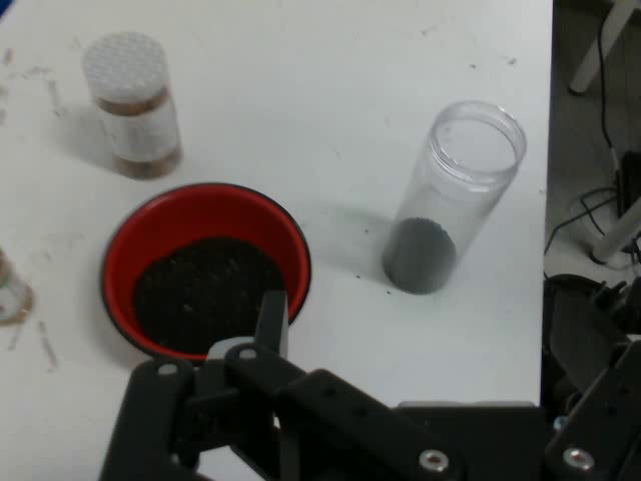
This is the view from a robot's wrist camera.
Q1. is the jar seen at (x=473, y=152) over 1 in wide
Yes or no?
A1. Yes.

